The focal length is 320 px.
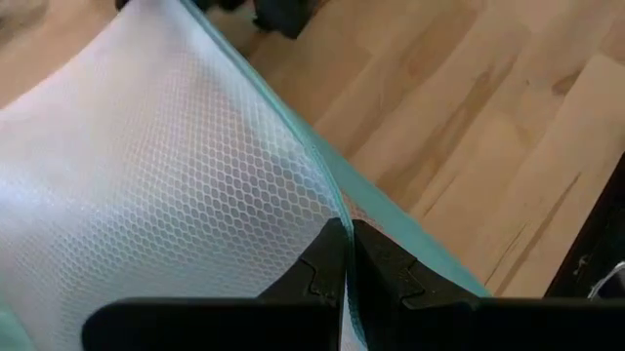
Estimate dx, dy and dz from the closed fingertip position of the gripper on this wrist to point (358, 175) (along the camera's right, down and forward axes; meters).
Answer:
(0.020, -0.021, 0.111)

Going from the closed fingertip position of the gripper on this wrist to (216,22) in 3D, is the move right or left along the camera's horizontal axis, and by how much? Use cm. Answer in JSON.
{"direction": "left", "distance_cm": 8.9}

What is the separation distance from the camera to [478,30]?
0.828ft

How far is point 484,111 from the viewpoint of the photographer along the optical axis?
234mm

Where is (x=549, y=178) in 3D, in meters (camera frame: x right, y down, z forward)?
(0.166, 0.000, 0.222)

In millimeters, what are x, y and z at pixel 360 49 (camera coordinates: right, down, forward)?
(36, -101, 247)

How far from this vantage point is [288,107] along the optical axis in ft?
0.76

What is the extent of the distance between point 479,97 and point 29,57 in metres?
0.34

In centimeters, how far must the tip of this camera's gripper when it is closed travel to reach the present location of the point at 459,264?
13.3

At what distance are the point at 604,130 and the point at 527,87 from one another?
62 millimetres

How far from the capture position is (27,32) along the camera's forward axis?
0.806 feet

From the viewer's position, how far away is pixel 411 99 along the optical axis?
23.6 centimetres

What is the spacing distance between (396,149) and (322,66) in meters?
0.09

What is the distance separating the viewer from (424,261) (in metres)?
0.20

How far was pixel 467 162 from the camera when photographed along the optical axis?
22.4 centimetres

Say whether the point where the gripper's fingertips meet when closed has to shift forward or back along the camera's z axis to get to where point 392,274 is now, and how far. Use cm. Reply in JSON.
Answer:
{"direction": "back", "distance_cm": 4.3}

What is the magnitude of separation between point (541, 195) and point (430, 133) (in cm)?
8.8

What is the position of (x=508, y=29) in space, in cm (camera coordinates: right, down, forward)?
(15.6, -12.0, 25.3)

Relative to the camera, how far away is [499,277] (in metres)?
0.20

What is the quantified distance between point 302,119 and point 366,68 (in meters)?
0.07

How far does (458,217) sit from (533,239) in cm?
5.2

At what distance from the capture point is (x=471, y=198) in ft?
0.71
